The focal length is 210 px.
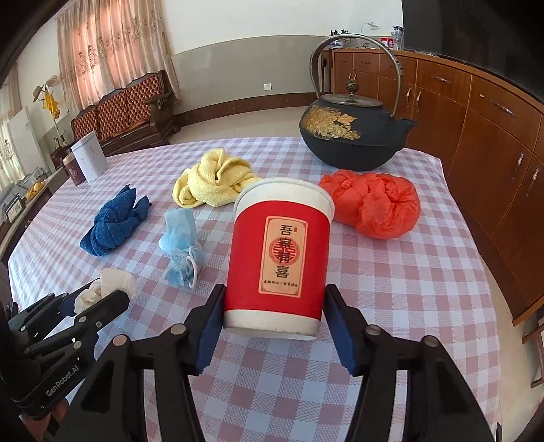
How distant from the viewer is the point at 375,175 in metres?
0.163

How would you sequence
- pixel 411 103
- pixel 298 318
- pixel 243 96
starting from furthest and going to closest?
pixel 243 96 > pixel 411 103 > pixel 298 318

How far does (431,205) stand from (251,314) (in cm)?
24.6

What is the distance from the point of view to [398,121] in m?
0.191

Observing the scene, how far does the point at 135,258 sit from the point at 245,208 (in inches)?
6.52

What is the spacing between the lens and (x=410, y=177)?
247mm

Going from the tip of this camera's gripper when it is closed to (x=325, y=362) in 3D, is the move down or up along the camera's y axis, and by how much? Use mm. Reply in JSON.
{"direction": "down", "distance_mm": 47}

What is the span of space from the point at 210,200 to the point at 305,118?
164 mm

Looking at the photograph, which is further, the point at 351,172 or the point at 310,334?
the point at 351,172

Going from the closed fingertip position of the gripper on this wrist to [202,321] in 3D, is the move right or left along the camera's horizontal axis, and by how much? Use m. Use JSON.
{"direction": "left", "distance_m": 0.032}

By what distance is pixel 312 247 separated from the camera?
0.104m

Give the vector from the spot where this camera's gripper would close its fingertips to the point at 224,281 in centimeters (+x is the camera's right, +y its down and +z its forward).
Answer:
(-4.3, 0.3, 3.7)

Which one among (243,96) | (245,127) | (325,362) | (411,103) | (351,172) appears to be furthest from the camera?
(243,96)

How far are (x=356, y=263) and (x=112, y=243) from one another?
10.32 inches

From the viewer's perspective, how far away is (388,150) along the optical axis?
0.213m

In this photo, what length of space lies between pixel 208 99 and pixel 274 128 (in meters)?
1.059

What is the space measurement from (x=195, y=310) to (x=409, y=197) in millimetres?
176

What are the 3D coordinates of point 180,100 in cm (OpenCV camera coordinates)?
(-111.8, -159.5, 191.9)

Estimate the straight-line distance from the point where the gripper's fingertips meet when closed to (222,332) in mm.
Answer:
52

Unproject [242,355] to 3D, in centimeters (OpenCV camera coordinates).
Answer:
(-2.2, 8.2, 12.3)

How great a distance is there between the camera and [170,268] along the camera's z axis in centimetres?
15.1

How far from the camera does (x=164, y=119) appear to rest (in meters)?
1.709

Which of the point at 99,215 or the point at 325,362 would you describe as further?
the point at 99,215

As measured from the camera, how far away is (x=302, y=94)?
83.73 inches

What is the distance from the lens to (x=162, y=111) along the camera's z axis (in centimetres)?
165.3

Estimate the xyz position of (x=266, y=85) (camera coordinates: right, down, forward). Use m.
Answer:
(-0.099, -1.758, 2.004)

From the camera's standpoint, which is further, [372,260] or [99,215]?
[99,215]
